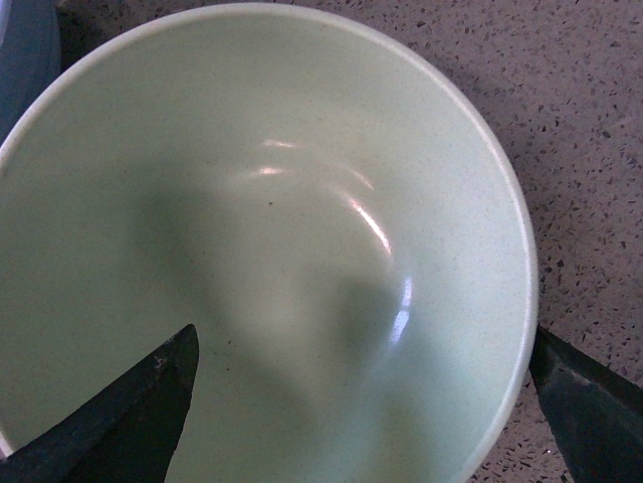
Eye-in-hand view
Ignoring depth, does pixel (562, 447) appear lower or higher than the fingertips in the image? Lower.
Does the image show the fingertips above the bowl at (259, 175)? No.
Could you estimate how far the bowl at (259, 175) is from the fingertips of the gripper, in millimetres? 74 millimetres.
